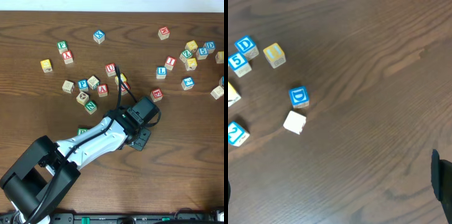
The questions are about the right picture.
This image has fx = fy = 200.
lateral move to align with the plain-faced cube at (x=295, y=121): 6cm to the left
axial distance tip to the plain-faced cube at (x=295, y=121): 24cm
